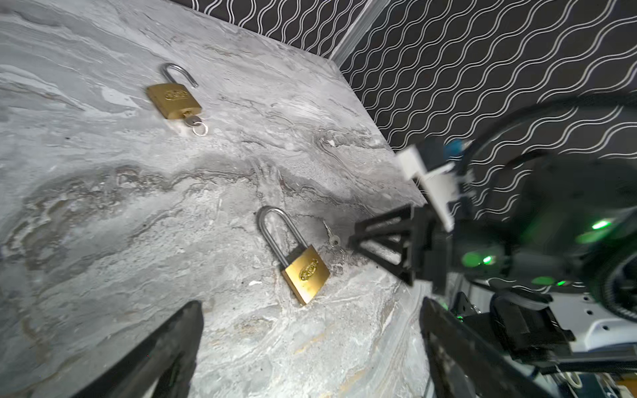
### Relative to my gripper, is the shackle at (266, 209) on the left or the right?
The shackle at (266, 209) lies to the gripper's left.

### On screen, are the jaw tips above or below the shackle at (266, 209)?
The jaw tips appear below the shackle at (266, 209) in the picture.

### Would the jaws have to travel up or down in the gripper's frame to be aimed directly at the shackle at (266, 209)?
In the gripper frame, the vertical direction toward the shackle at (266, 209) is down.

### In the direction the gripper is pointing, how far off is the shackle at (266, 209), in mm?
For the fingertips to be even with the shackle at (266, 209), the arm must advance 186 millimeters.

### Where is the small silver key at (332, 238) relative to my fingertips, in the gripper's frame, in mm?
In the gripper's frame, the offset from the fingertips to the small silver key at (332, 238) is 34 millimeters to the right, 137 millimeters down and 217 millimeters forward.

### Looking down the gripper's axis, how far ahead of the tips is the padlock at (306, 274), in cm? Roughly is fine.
The along-axis distance from the fingertips to the padlock at (306, 274) works out to 13 centimeters.

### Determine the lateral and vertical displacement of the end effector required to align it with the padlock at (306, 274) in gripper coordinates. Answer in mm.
The in-plane displacement from the gripper axis to the padlock at (306, 274) amounts to 6 millimeters to the left and 122 millimeters down.

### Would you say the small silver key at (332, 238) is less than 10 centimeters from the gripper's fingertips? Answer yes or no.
No.

